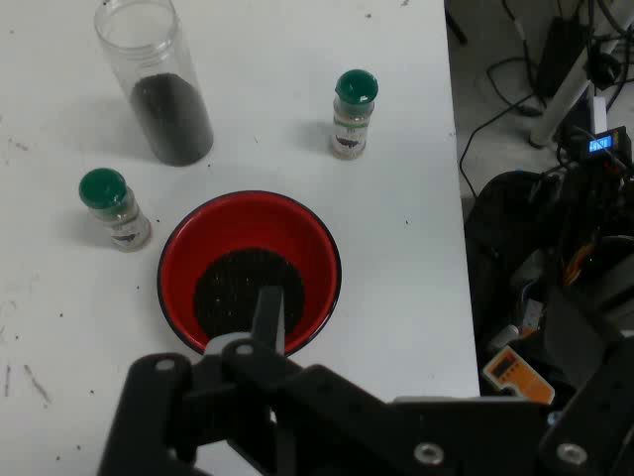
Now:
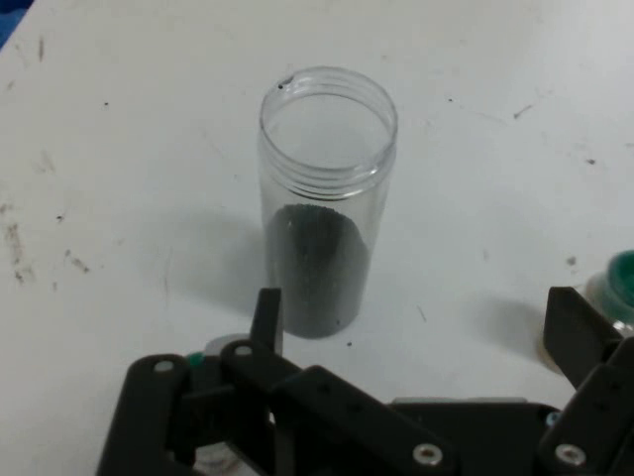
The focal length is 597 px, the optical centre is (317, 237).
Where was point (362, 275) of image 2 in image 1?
[198, 115]
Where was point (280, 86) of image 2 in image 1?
[104, 3]
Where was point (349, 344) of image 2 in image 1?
[209, 165]
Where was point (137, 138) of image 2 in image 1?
[40, 51]
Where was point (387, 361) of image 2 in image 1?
[235, 172]
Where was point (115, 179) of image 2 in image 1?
[31, 84]
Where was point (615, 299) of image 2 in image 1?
[341, 102]
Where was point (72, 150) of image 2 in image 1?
out of view
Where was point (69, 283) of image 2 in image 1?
[16, 158]
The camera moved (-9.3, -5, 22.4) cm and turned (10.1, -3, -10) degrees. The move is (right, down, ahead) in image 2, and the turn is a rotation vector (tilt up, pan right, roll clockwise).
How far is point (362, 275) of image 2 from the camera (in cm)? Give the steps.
Match in image 1: (198, 115)
Lens distortion: small
Corrected for the turn = (198, 115) rotated by (-10.1, 3, 10) degrees = (246, 207)
Parallax in x = 246 - 362 = -116 px
Pixels from centre = 246 - 317 = -71 px
Depth = (focal length * move right - pixels from centre * move ahead) / parallax = (597 * (-9.3) - (-71) * 22.4) / (-116) = (-5552.1 - (-1590.4)) / (-116) = -3961.7 / (-116) = 34.2 cm
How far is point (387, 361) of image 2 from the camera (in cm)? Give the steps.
Match in image 1: (235, 172)
Lens distortion: small
Corrected for the turn = (235, 172) rotated by (-10.1, 3, 10) degrees = (270, 267)
Parallax in x = 270 - 387 = -117 px
Pixels from centre = 270 - 317 = -47 px
Depth = (focal length * move right - pixels from centre * move ahead) / parallax = (597 * (-9.3) - (-47) * 22.4) / (-117) = (-5552.1 - (-1052.8)) / (-117) = -4499.3 / (-117) = 38.5 cm
